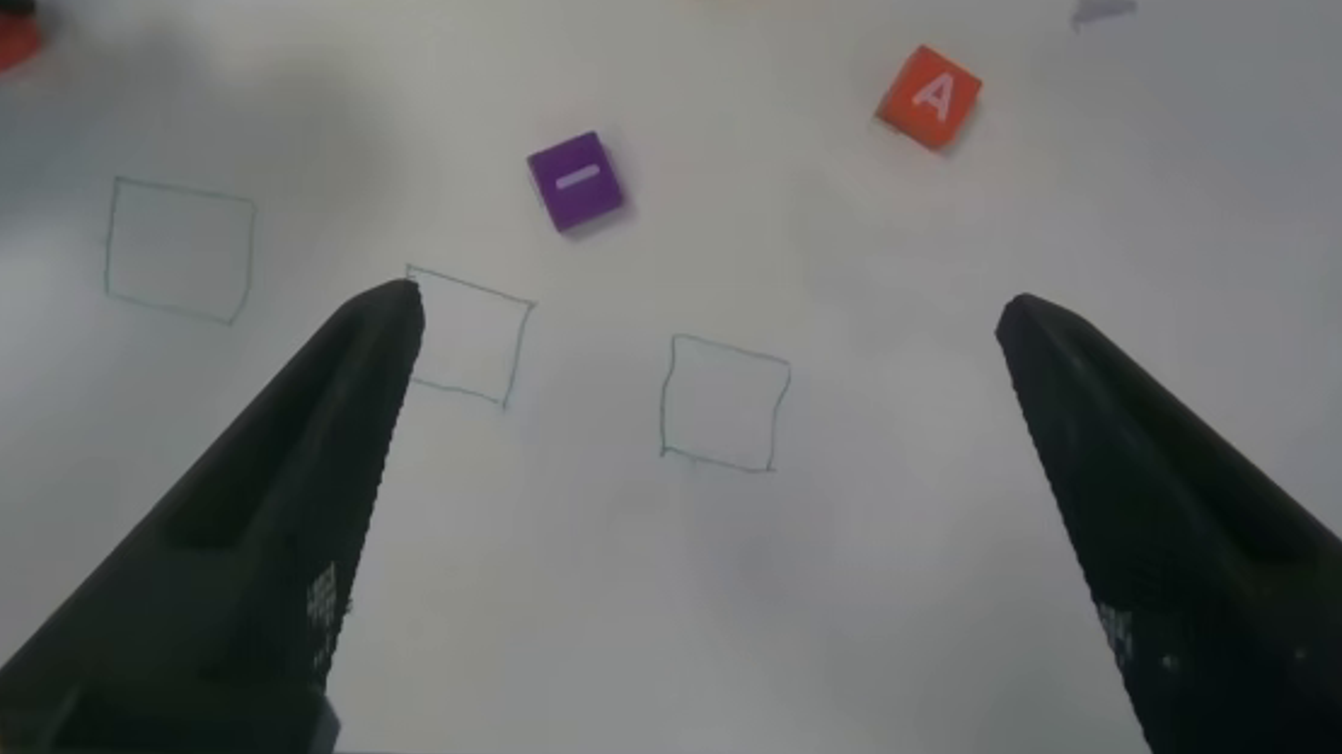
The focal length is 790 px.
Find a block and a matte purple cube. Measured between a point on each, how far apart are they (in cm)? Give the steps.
Block: pixel (932, 95), depth ≈ 31.3 cm
Matte purple cube: pixel (571, 167), depth ≈ 30.6 cm
Offset in the image plane ≈ 14.7 cm
Depth offset = 31.3 − 30.6 = 0.7 cm
Straight-line distance = √(offset in the image plane² + depth offset²) = √(14.7² + 0.7²) = 14.7 cm
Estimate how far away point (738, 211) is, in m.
0.325
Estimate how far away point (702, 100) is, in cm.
32.5
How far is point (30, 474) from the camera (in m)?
0.310
